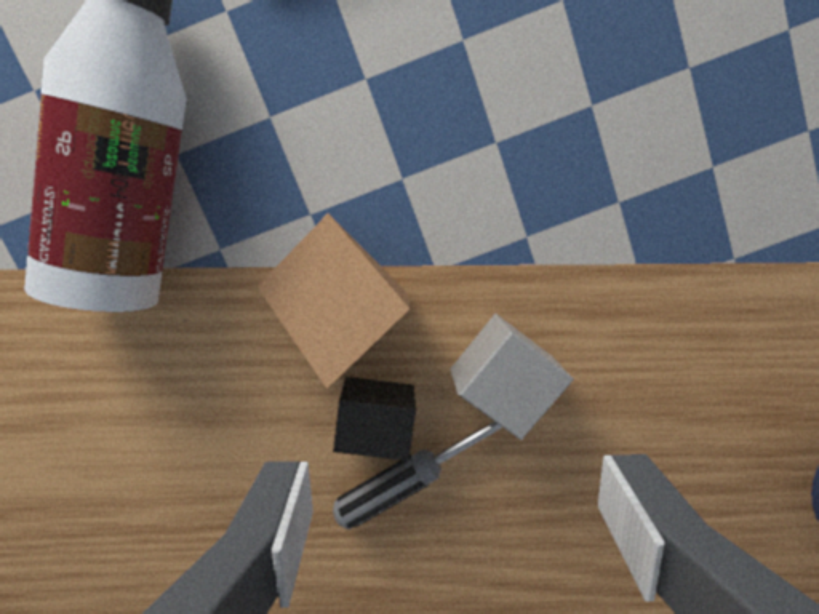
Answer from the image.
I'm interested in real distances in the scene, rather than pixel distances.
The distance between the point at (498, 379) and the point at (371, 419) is 60 mm.
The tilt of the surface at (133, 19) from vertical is 47°.
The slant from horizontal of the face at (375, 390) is 90°.
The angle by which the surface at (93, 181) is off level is 17°.
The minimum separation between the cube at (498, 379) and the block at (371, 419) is 20 mm.
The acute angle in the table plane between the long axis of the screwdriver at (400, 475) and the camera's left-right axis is 32°.
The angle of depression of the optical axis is 78°.
